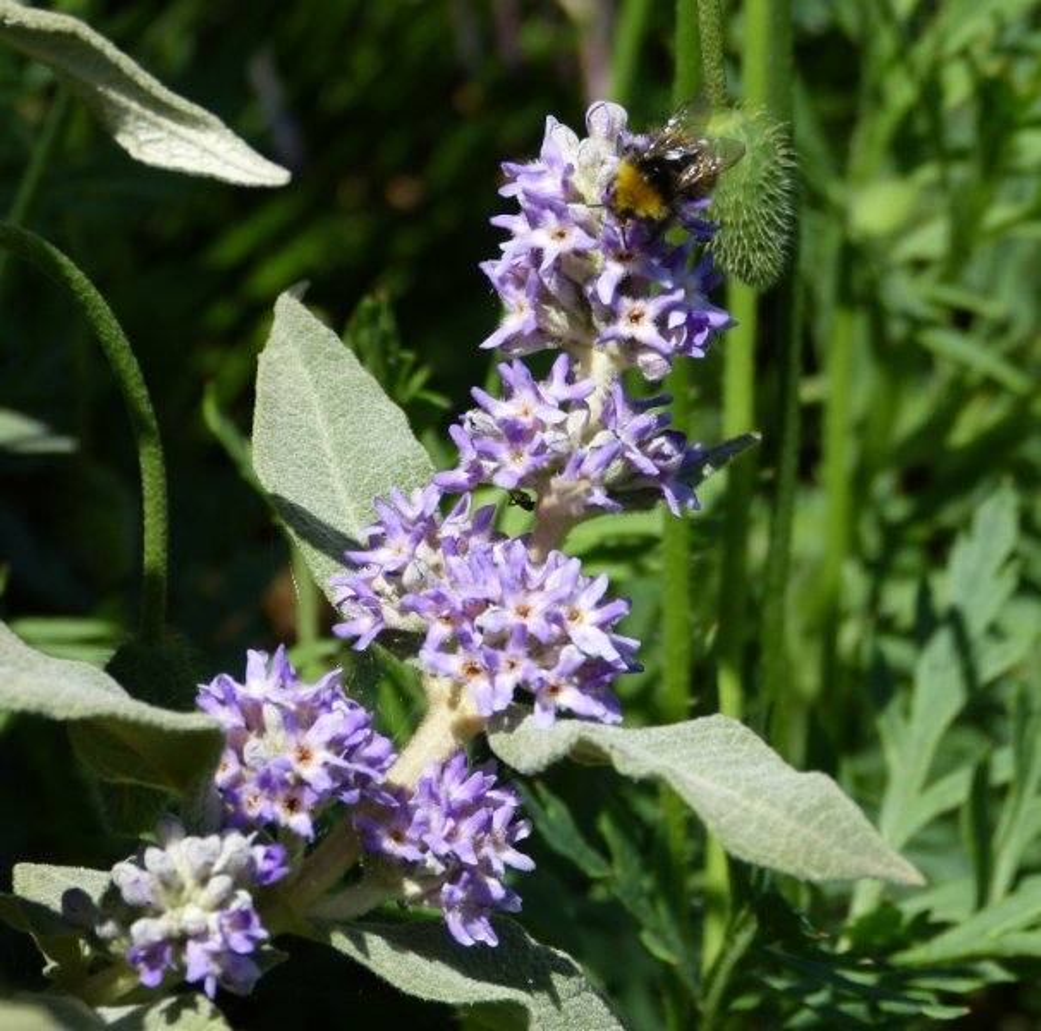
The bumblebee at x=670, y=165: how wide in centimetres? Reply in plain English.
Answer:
Around 1.0 centimetres, I'd say.
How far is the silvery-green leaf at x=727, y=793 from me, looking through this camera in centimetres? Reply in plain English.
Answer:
It's 31.1 centimetres away.
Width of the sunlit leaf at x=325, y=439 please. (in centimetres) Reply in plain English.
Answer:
About 2.1 centimetres, judging by the image.
